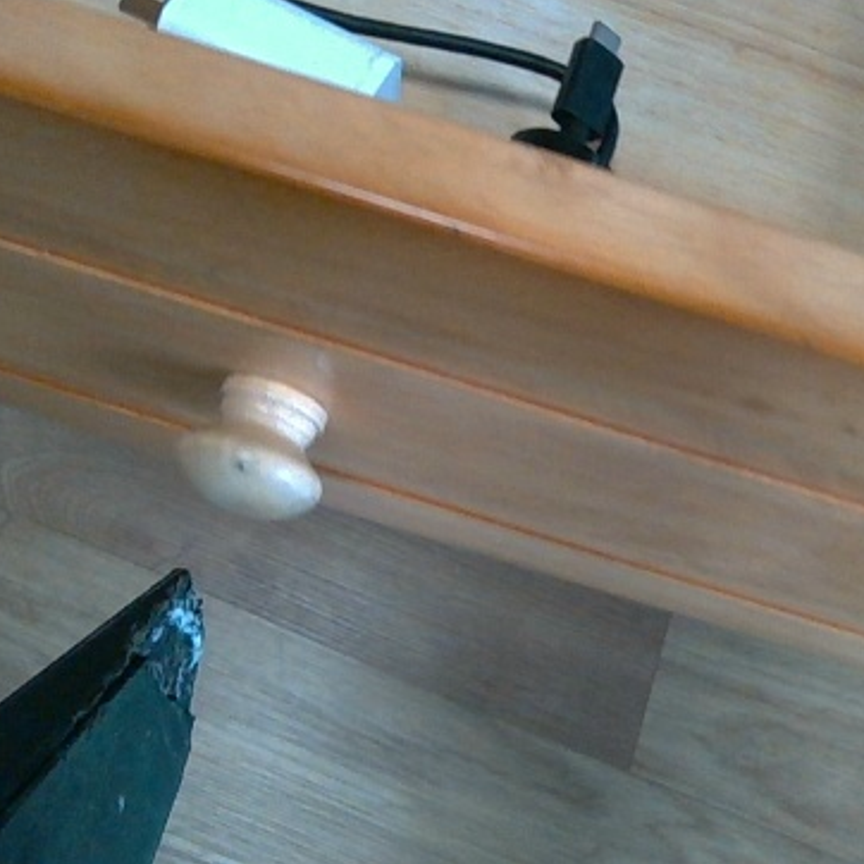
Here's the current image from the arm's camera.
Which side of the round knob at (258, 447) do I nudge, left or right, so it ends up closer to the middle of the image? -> left
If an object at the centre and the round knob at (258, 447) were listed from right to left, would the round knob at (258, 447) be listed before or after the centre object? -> after
